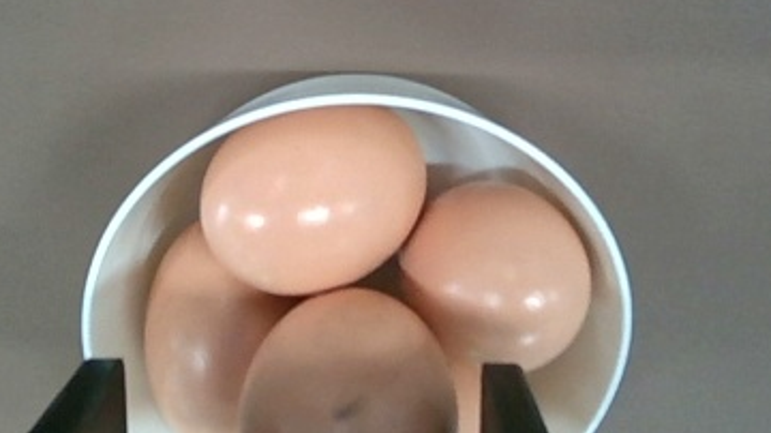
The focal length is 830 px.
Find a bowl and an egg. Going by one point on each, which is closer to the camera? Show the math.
Bowl: at (470, 146), depth ≈ 19.5 cm
Egg: at (350, 401), depth ≈ 14.5 cm
Compare the depths: 14.5 < 19.5
Answer: egg
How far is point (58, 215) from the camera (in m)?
0.218
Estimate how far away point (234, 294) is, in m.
0.182
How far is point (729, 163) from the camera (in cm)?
21.6
